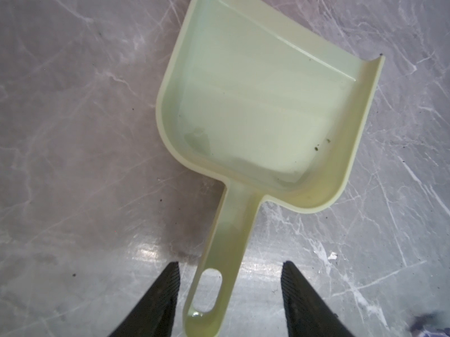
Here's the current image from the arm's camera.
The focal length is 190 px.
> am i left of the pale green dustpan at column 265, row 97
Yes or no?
yes
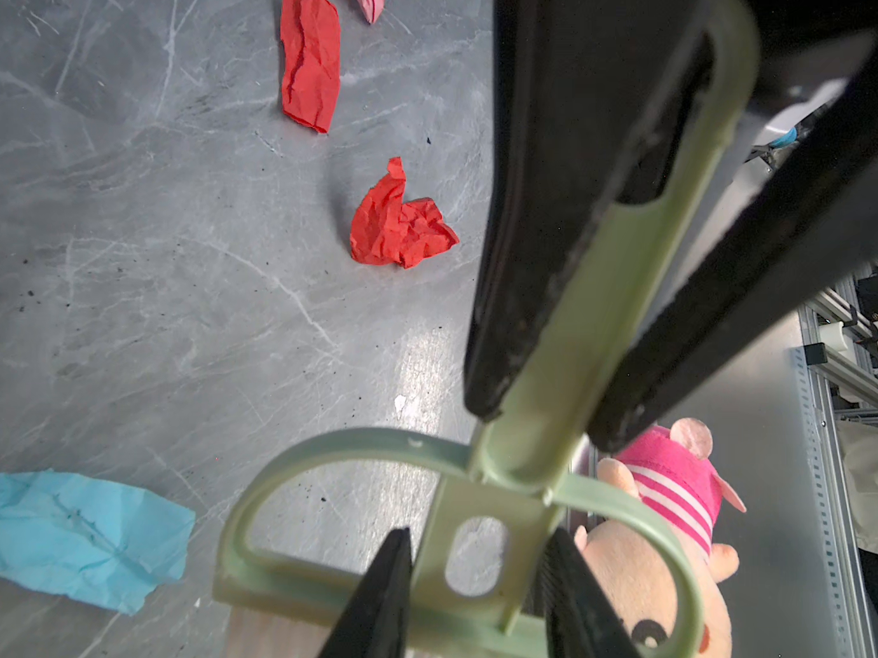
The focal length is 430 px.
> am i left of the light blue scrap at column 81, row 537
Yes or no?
no
